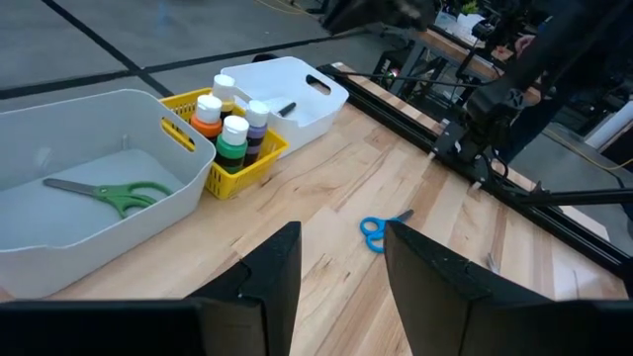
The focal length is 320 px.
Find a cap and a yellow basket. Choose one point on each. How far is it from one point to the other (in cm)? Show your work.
Cap: pixel (235, 124), depth ≈ 34.3 cm
Yellow basket: pixel (225, 184), depth ≈ 36.2 cm
Offset across the image ≈ 6.7 cm
Depth offset = 36.2 - 34.3 = 1.9 cm
Straight-line distance = sqrt(offset across the image^2 + depth offset^2) = sqrt(6.7^2 + 1.9^2) = 7.0 cm
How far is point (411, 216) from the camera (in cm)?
50.5
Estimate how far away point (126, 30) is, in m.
2.33
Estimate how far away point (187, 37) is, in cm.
260.2
